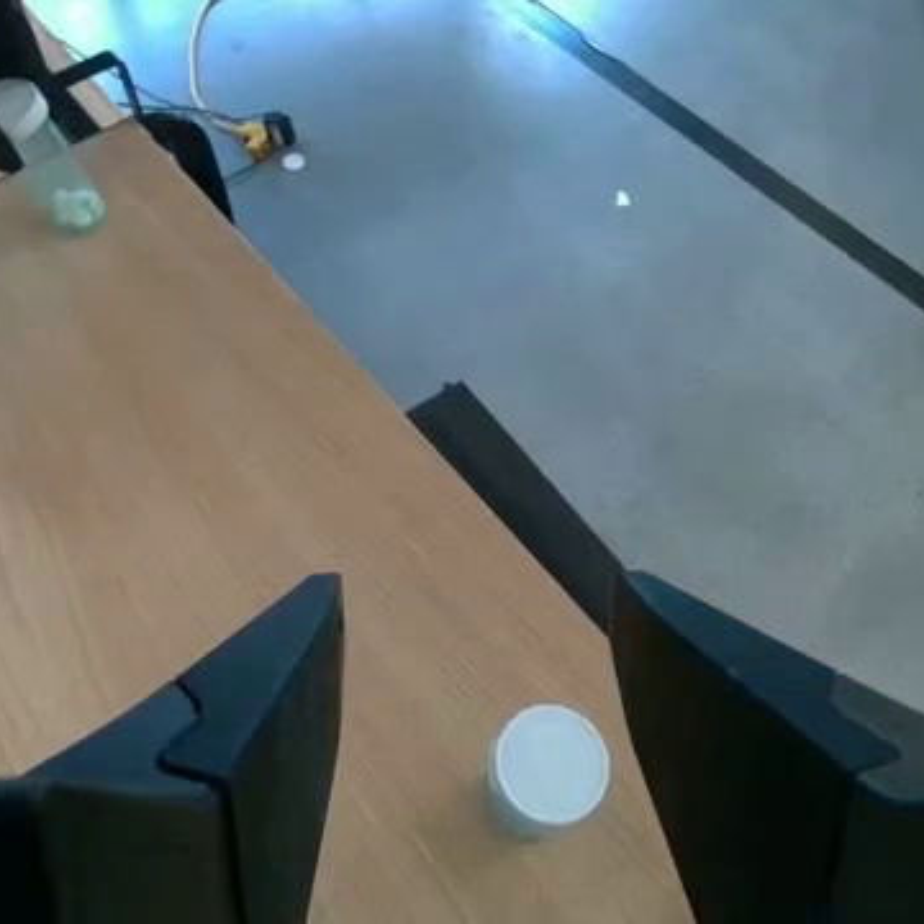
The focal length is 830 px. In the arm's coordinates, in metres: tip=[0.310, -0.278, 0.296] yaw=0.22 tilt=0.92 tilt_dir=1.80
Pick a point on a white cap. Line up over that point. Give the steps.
White cap: pixel (11, 98)
Spot straight below the gripper: (456, 812)
Gap right in the picture ≈ -0.167 m
Gap up in the picture ≈ 0.245 m
Picture right, in the arm's axes = (cos(yaw), sin(yaw)) = (cos(0.22), sin(0.22)) = (0.976, 0.218)
Picture up, in the arm's axes = (-sin(yaw), cos(yaw)) = (-0.218, 0.976)
Move = gap right × picture right + gap up × picture up = -0.167 × (0.976, 0.218) + 0.245 × (-0.218, 0.976) = (-0.216, 0.203) m
Goal = tip + move = (0.310, -0.278) + (-0.216, 0.203) = (0.094, -0.075) m
Length of the move = √((-0.216)² + 0.203²) = 0.296 m
Already lined up (within 0.02 m)? 0.296 ≥ 0.02, so no
